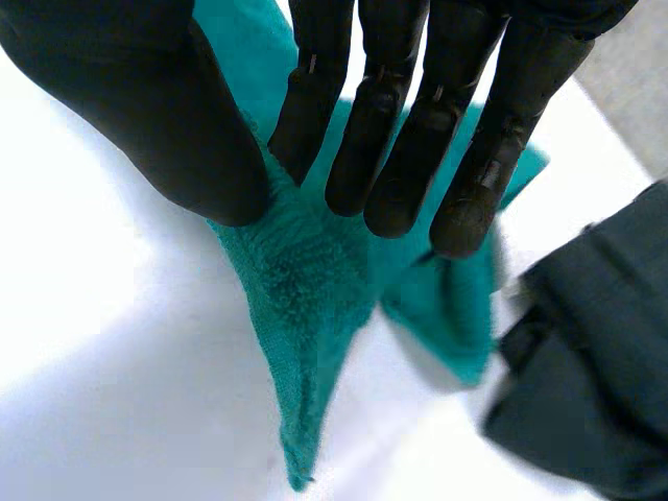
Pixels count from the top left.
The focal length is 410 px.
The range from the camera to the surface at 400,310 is 10 inches.
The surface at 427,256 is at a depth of 11 inches.
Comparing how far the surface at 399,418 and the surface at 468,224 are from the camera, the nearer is the surface at 468,224.
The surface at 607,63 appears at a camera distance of 21 inches.
